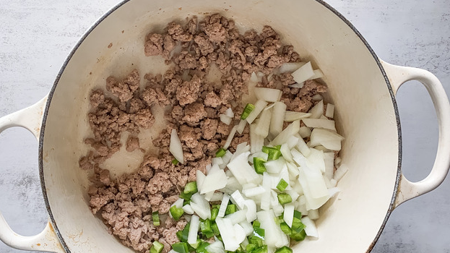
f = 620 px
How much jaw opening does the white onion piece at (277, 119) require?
about 1.1 centimeters
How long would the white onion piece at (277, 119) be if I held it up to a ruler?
about 3.3 centimeters
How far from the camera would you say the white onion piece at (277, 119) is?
about 53.2 centimeters
